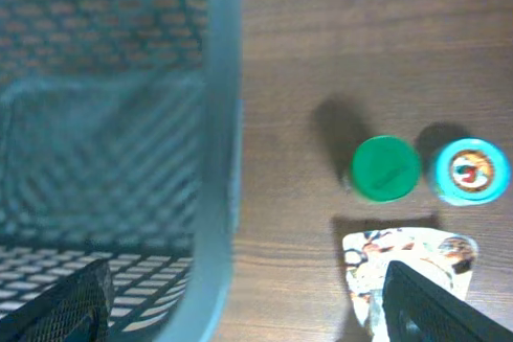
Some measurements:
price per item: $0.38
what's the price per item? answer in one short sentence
the price per item is $0.38.
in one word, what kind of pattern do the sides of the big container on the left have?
slatted
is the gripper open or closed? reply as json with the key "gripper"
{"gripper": "open"}
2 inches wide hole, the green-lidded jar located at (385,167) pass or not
no
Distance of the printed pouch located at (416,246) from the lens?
15.2 inches
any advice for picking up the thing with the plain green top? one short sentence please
grip it gently around its sides and keep it upright.
